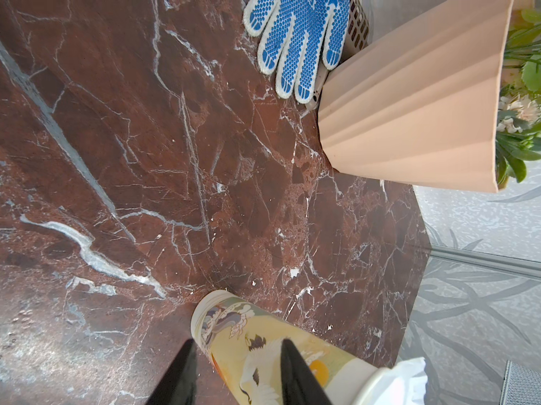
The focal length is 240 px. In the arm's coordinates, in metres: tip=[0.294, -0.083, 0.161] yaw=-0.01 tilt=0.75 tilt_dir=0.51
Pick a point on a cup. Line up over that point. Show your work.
Cup: at (238, 334)
Where the gripper would land: (129, 259)
Gap right in the picture: about 0.062 m
Gap up in the picture: about -0.053 m
Picture right, in the arm's axes = (cos(yaw), sin(yaw)) = (cos(-0.01), sin(-0.01)) = (1.000, -0.010)
Picture up, in the arm's axes = (-sin(yaw), cos(yaw)) = (0.010, 1.000)
Move = gap right * picture right + gap up * picture up = 0.062 * (1.000, -0.010) + (-0.053) * (0.010, 1.000) = (0.061, -0.054) m
New position = tip + move = (0.294, -0.083) + (0.061, -0.054) = (0.355, -0.137) m
Distance to move = sqrt(0.061^2 + (-0.054)^2) = 0.081 m
Lined up already (within 0.02 m)? 0.081 >= 0.02, so no
